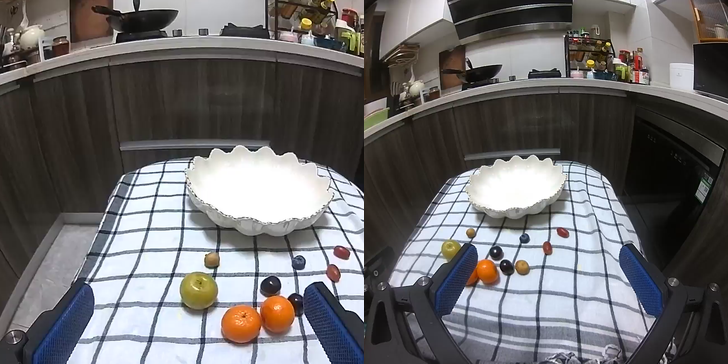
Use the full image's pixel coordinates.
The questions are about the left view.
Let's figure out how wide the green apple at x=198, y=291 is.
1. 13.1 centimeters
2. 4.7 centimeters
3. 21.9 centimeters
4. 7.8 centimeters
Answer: 2
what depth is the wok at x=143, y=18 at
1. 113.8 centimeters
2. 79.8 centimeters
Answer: 2
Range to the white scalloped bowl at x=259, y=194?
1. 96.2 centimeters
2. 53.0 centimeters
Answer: 2
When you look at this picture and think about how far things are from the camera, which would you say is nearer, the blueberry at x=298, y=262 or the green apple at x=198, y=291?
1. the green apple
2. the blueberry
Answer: 1
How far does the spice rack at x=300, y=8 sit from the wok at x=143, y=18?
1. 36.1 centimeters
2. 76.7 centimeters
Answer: 2
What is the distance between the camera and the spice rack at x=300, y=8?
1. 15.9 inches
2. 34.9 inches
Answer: 2
